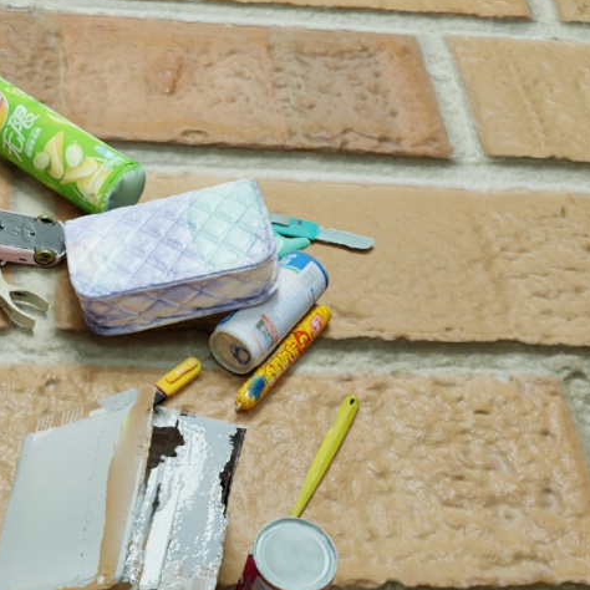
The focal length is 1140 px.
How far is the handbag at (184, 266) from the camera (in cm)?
106.9
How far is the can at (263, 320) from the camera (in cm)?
108.0
